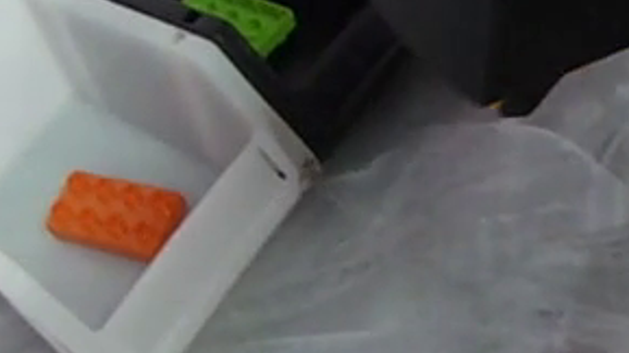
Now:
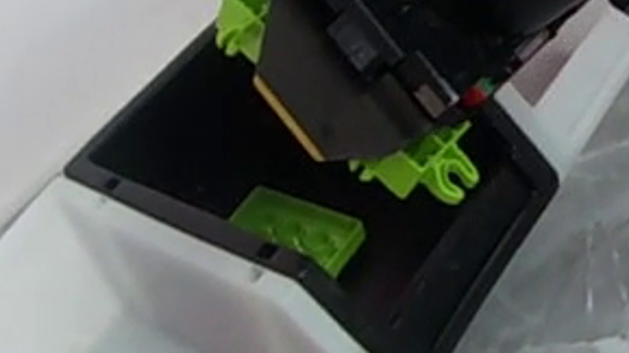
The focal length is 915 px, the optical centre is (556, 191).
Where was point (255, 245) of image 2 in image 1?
[182, 12]
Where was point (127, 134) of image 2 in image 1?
out of view
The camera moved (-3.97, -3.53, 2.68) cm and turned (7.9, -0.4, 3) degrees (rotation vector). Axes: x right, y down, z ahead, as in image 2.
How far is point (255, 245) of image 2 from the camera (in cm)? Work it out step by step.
Match in image 1: (182, 12)
Lens distortion: too large to triangulate
Depth by eye ≈ 31.2 cm
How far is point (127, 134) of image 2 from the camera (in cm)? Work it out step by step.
Match in image 1: out of view, so can't triangulate
Depth by eye ≈ 37.2 cm
